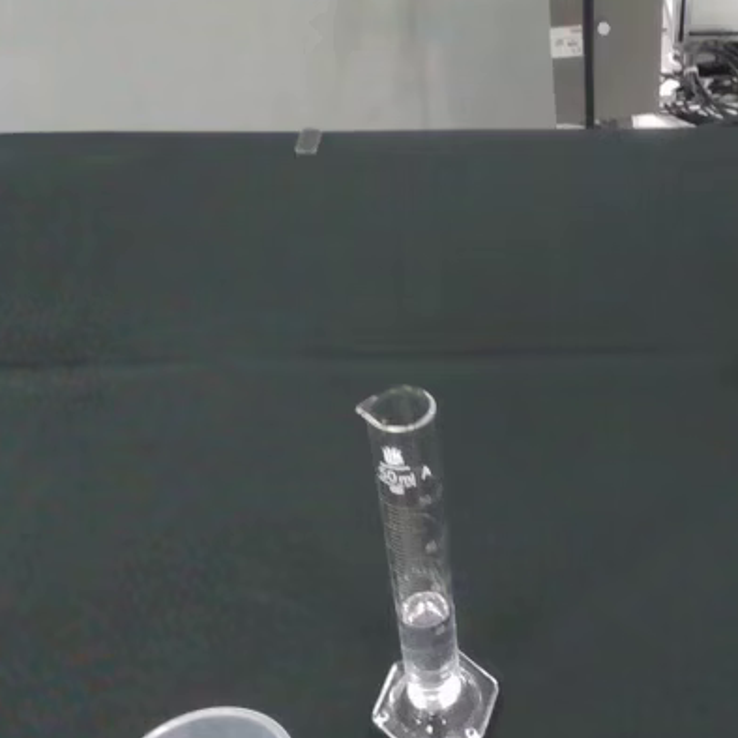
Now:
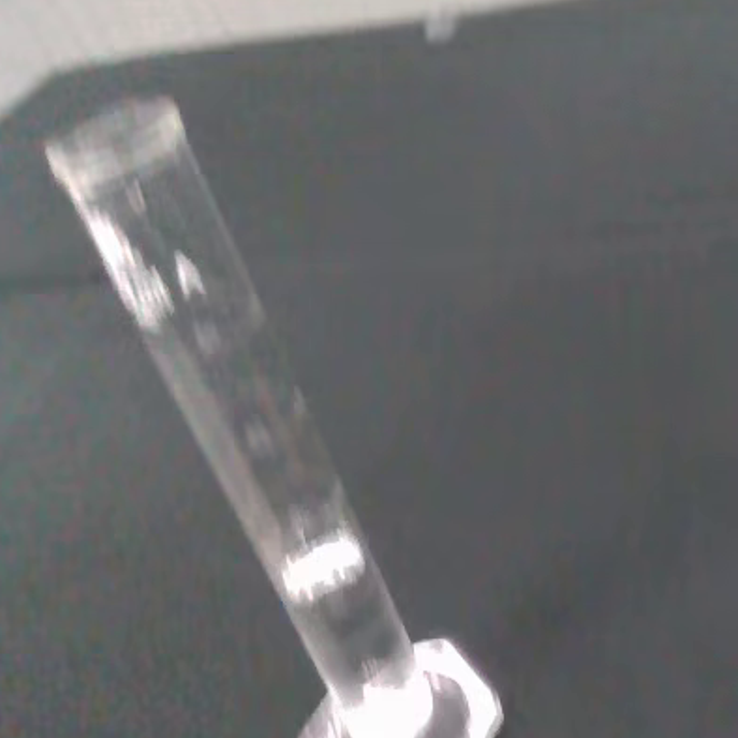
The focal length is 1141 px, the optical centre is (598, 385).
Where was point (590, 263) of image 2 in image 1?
[484, 375]
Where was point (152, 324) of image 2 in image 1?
[400, 492]
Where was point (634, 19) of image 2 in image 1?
[471, 155]
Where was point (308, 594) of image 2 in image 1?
[420, 622]
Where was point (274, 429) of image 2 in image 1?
[437, 542]
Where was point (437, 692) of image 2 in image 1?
[463, 679]
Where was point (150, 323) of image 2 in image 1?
[400, 491]
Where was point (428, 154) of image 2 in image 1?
[330, 265]
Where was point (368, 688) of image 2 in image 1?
[436, 678]
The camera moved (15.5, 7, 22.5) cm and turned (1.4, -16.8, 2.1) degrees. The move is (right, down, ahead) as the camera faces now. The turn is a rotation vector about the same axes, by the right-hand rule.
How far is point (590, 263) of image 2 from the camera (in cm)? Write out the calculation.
Same point in image 1: (484, 375)
Lens distortion: small
With the camera's turn undone = (484, 375) rotated by (-1.4, 16.8, -2.1) degrees = (822, 401)
Parallax in x = 822 − 590 = 232 px
Pixels from centre = 822 − 598 = 224 px
Depth = (focal length × move right − pixels from centre × move ahead) / parallax = (1141 × 15.5 − 224 × 22.5) / 232 = (17685.5 − 5040) / 232 = 12645.5 / 232 = 54.5 cm
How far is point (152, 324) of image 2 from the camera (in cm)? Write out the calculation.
Same point in image 1: (400, 492)
Lens distortion: small
With the camera's turn undone = (400, 492) rotated by (-1.4, 16.8, -2.1) degrees = (742, 521)
Parallax in x = 742 − 152 = 590 px
Pixels from centre = 742 − 598 = 144 px
Depth = (focal length × move right − pixels from centre × move ahead) / parallax = (1141 × 15.5 − 144 × 22.5) / 590 = (17685.5 − 3240) / 590 = 14445.5 / 590 = 24.5 cm
